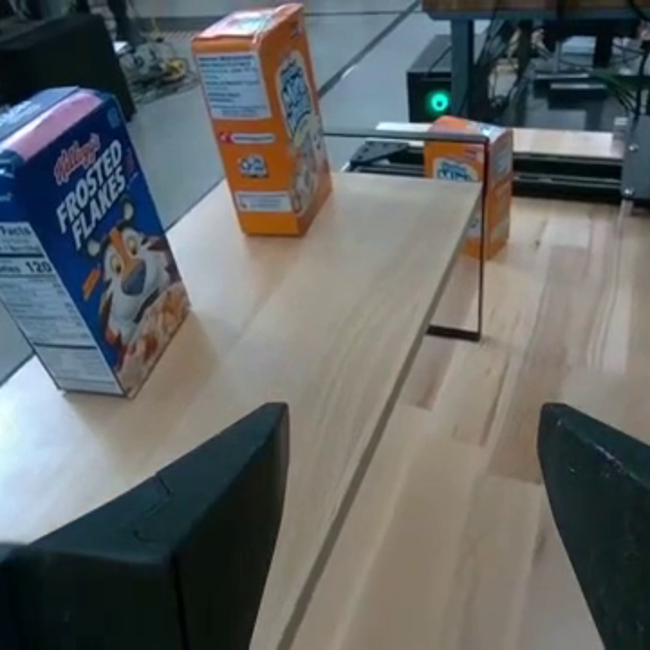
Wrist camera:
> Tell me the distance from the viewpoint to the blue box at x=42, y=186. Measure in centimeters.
Looks like 21.7 centimeters.
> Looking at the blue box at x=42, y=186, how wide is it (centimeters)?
Close to 7.9 centimeters.
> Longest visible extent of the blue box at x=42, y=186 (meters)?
About 0.124 meters, I think.
